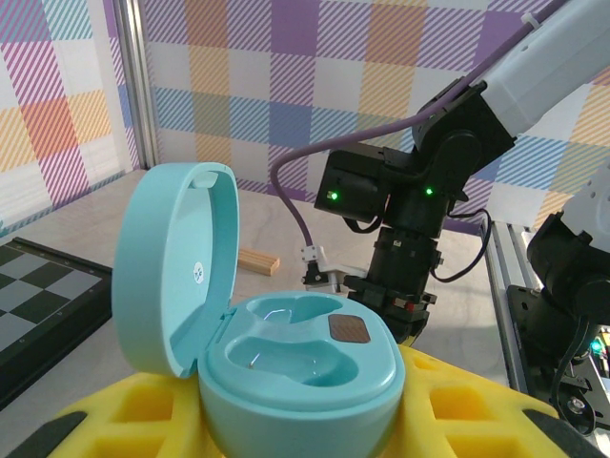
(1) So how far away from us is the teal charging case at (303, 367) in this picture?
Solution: 73 millimeters
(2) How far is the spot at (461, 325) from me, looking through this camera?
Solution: 454 millimeters
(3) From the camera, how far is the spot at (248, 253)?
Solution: 532 millimeters
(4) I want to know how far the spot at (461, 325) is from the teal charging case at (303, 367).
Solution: 438 millimeters
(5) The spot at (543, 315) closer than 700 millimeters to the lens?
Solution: yes
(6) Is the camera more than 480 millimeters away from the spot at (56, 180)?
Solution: yes
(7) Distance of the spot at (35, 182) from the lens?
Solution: 629 millimeters
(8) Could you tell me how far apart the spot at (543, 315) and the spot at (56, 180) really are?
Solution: 774 millimeters
